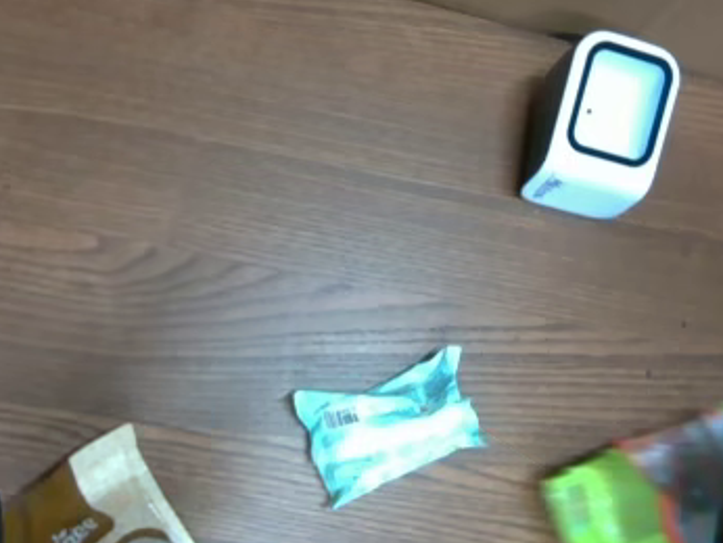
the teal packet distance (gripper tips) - 40.3 centimetres
